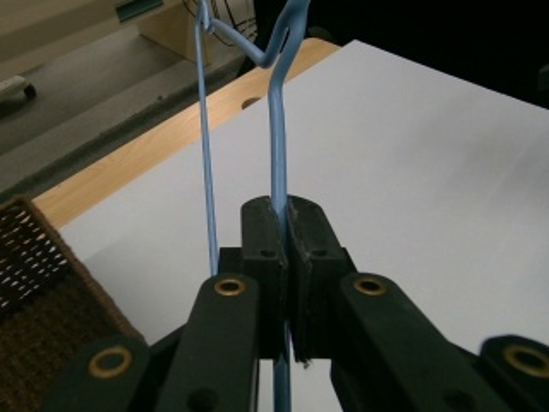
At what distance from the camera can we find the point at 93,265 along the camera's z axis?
0.398 m

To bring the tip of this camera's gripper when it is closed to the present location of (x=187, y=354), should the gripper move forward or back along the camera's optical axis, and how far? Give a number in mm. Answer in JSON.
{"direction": "back", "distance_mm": 59}

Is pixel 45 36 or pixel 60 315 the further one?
pixel 45 36

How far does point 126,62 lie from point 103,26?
489 mm

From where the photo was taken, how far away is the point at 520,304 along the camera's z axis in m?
0.377

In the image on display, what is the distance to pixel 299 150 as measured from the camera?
0.517 meters

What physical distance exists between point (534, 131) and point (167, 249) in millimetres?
514

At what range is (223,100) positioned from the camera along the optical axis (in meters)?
0.621

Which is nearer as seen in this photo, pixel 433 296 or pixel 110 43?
pixel 433 296

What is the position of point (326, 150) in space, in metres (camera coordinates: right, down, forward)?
(0.070, -0.076, 0.517)

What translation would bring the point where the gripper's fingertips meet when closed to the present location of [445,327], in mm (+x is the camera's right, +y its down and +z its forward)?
(159, 105, 248)

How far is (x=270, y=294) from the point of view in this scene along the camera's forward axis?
0.080m

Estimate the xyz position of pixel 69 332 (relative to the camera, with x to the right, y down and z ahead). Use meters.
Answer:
(-0.199, 0.122, 0.343)

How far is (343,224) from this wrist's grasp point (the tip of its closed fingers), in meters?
0.334

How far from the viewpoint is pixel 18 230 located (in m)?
0.319

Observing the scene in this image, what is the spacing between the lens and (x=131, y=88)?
1676 millimetres

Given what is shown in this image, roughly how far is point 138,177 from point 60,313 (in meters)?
0.197

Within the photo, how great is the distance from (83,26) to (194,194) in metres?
1.202

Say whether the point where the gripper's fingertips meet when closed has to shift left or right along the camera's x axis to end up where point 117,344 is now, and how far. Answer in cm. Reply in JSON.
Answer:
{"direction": "left", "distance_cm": 2.5}

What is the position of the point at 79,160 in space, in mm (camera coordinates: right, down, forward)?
(-754, -177, 1376)

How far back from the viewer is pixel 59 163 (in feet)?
4.467

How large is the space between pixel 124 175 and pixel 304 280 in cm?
49.1

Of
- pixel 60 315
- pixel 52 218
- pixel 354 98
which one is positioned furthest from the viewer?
pixel 354 98

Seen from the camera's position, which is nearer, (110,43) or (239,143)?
(239,143)

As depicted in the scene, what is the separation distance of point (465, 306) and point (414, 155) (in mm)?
213

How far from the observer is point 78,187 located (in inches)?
19.57

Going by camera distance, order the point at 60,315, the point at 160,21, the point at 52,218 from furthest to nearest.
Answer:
the point at 160,21
the point at 52,218
the point at 60,315
